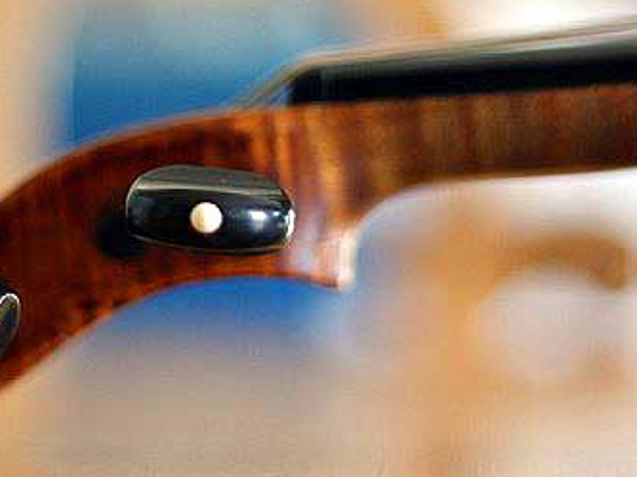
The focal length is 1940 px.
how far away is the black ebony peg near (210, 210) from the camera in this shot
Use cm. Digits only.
27.4
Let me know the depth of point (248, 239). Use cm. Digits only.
27.6
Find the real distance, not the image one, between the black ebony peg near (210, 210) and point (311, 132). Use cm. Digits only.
3.2
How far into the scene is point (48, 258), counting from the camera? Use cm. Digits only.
30.5
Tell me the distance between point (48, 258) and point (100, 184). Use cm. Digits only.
1.4
